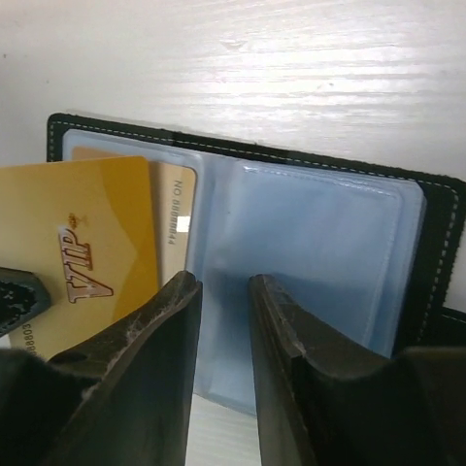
Using the camera's axis convention (x forward, y left, z up), give the vector in cm that goes from the gripper's fingertips to the gold credit card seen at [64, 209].
[-0.5, 5.5, 2.6]

